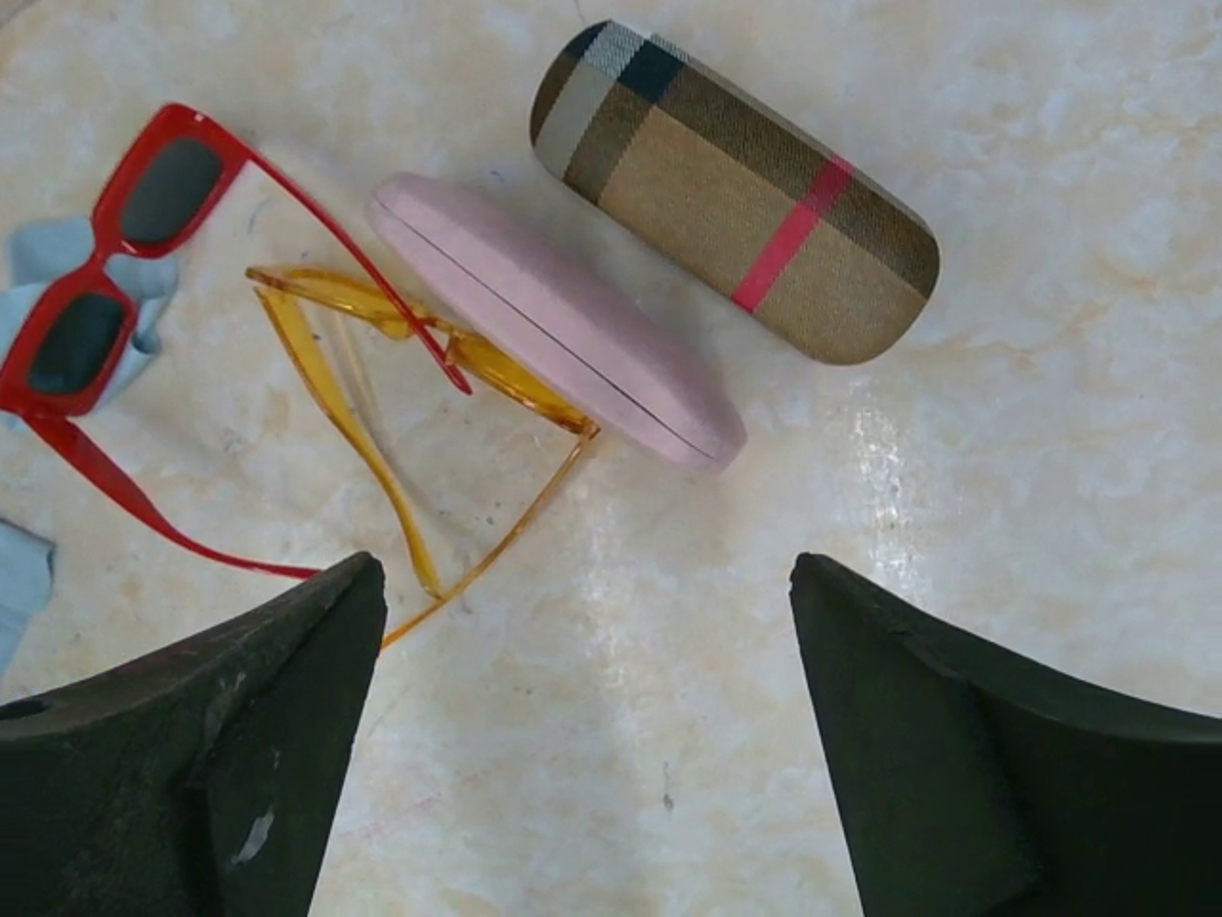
What's the grasp width for the brown red-striped case seen at (659, 142), in metres? -> 0.058
Check the length of the brown red-striped case seen at (659, 142). Report lengths in metres. -> 0.157
How far is the pink oval case seen at (524, 295) from me, looking through this camera, in metres? -> 0.245
Which of the light blue cloth seen at (48, 249) and the brown red-striped case seen at (659, 142) is the camera farther from? -> light blue cloth
